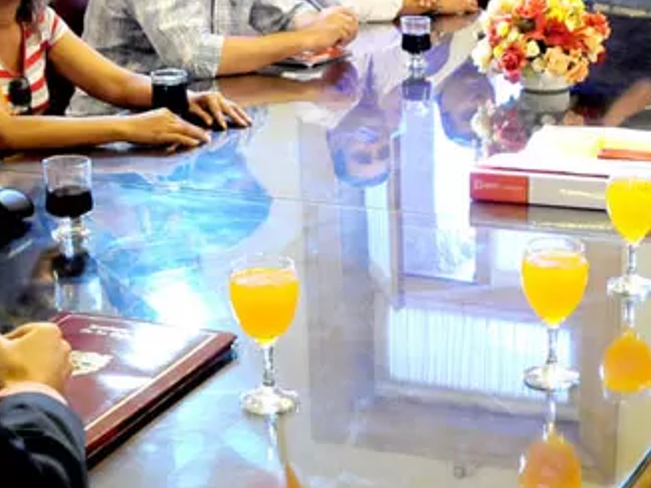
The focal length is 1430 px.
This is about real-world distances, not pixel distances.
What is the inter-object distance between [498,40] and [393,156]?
1.60ft

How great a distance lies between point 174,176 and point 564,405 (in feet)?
3.44

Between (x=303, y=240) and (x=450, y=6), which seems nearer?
(x=303, y=240)

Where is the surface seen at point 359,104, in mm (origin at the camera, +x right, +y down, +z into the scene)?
(68, -277, 2851)

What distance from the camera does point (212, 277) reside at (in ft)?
6.09

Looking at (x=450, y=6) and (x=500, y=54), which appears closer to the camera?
(x=500, y=54)

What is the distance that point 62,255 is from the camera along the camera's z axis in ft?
6.37

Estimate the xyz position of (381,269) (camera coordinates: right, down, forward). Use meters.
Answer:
(0.07, 0.03, 1.87)

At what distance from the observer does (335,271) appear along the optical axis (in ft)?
6.14

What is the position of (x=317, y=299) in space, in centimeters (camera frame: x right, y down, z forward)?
(-1, 7, 177)

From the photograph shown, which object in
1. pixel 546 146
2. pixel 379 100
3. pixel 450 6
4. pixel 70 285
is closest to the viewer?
pixel 70 285

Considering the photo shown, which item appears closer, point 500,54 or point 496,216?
point 496,216

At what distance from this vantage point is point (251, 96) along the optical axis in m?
2.94

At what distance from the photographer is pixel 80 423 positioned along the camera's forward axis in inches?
54.4

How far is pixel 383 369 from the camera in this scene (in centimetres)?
156

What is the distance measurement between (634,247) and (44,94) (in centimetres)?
140

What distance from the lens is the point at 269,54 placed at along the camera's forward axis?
3151 millimetres

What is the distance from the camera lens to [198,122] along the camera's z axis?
2661 mm

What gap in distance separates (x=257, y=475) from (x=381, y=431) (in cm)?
14

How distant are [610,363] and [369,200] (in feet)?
2.31

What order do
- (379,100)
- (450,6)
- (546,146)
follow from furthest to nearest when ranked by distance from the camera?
(450,6), (379,100), (546,146)

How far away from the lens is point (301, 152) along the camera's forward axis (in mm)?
2496

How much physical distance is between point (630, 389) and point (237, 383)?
42cm
